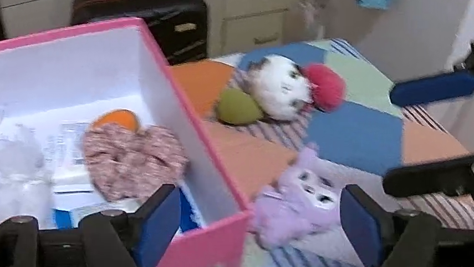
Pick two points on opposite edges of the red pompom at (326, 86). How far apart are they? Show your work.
Real size ≈ 6.5 cm
Opposite edges: (320, 63), (333, 110)
Size in pixels = √((333 - 320)² + (110 - 63)²) = 49 px
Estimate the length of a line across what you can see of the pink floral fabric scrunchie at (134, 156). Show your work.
Real size ≈ 6.7 cm
Opposite edges: (131, 199), (137, 130)
Size in pixels = √((137 - 131)² + (199 - 130)²) = 69 px
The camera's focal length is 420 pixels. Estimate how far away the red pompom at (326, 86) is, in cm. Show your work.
Depth = focal length · real size / size in pixels = 420 · 6.5 / 49 = 55.7 cm
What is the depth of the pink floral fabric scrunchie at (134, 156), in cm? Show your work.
Depth = focal length · real size / size in pixels = 420 · 6.7 / 69 = 40.8 cm
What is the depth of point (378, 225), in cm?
10.9
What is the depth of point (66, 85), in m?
0.456
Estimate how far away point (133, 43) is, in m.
0.469
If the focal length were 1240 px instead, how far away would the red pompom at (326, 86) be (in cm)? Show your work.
Depth = focal length · real size / size in pixels = 1240 · 6.5 / 49 = 164.5 cm
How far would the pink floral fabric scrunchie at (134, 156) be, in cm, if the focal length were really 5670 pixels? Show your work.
Depth = focal length · real size / size in pixels = 5670 · 6.7 / 69 = 550.6 cm
